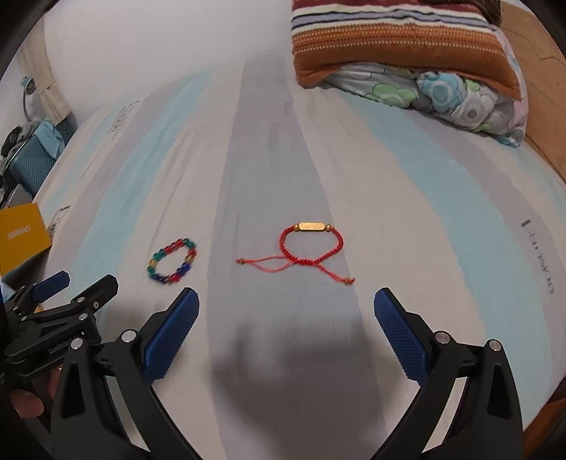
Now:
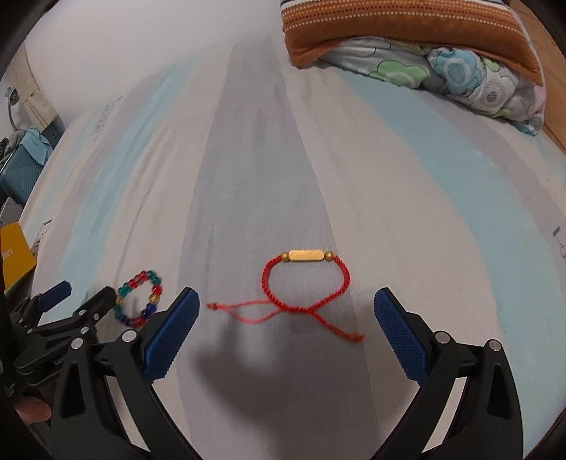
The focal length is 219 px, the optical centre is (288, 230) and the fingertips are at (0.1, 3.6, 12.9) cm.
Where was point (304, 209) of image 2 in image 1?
[310, 196]
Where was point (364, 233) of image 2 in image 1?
[354, 214]
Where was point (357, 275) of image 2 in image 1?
[349, 241]
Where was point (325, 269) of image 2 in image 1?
[325, 236]
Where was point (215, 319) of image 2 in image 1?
[243, 270]
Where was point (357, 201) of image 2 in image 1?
[349, 193]
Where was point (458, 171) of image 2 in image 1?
[433, 175]
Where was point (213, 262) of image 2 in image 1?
[241, 231]
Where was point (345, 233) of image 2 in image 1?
[339, 213]
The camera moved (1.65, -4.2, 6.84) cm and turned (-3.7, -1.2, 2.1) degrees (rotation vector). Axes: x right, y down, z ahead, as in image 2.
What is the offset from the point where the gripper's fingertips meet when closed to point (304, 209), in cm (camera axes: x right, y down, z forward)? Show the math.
Match in image 1: (310, 196)
Lens distortion: small
With the camera's turn undone = (310, 196) rotated by (3.7, 1.2, -2.1) degrees = (313, 180)
Parallax in y = 180 - 209 = -29 px
Pixels from centre = 180 - 230 = -50 px
Depth = (focal length × move down - pixels from centre × move ahead) / parallax = (219 × (-4.2) - (-50) × 6.84) / (-29) = (-919.8 - (-342)) / (-29) = -577.8 / (-29) = 19.9 cm
Right of the camera = (x - centre x) × depth / focal length = (304 - 288) × 19.9 / 219 = 1.5 cm
Down from the camera = (y - centre y) × depth / focal length = (209 - 230) × 19.9 / 219 = -1.9 cm
Offset = (right, down, depth) - fingertips = (1.5, -1.9, 19.9) - (0.1, 3.6, 12.9) = (1.4, -5.5, 7.0) cm
Is that point where the fingertips would close? no
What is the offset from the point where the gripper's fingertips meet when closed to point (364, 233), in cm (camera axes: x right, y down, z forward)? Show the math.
Match in image 1: (354, 214)
Lens distortion: small
With the camera's turn undone = (354, 214) rotated by (3.7, 1.2, -2.1) degrees = (359, 197)
Parallax in y = 197 - 233 = -36 px
Pixels from centre = 197 - 230 = -33 px
Depth = (focal length × move down - pixels from centre × move ahead) / parallax = (219 × (-4.2) - (-33) × 6.84) / (-36) = (-919.8 - (-225.72)) / (-36) = -694.08 / (-36) = 19.3 cm
Right of the camera ≈ 7.0 cm
Down from the camera ≈ 0.3 cm
Offset = (right, down, depth) - fingertips = (7.0, 0.3, 19.3) - (0.1, 3.6, 12.9) = (6.9, -3.3, 6.4) cm
Is that point where the fingertips would close? no
